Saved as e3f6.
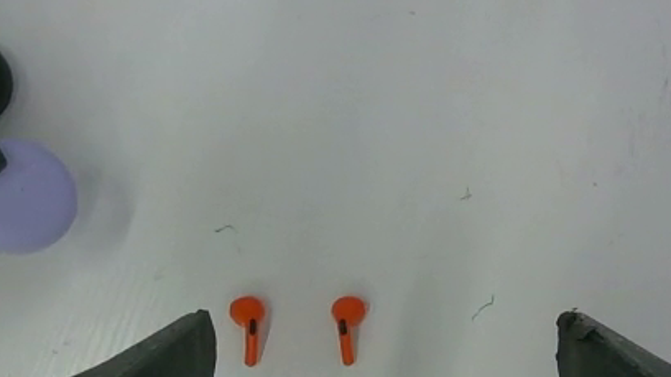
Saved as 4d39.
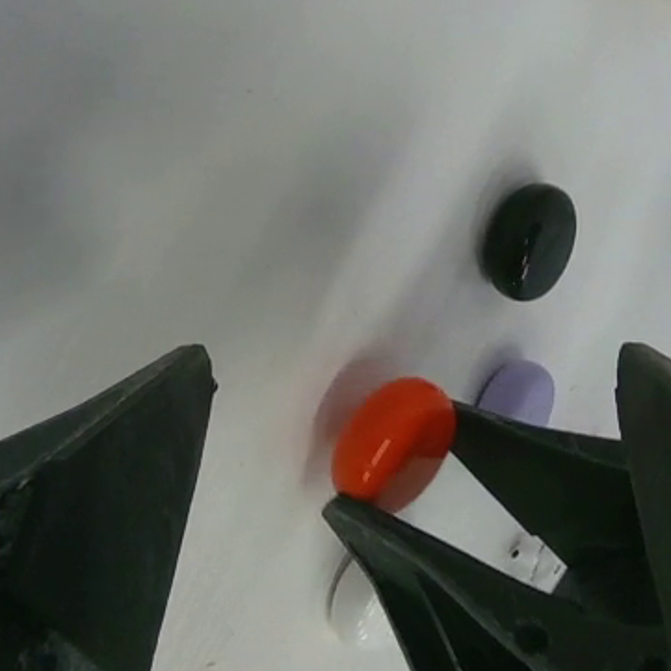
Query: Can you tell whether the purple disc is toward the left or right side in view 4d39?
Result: Right
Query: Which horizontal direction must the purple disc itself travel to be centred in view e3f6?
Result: Right
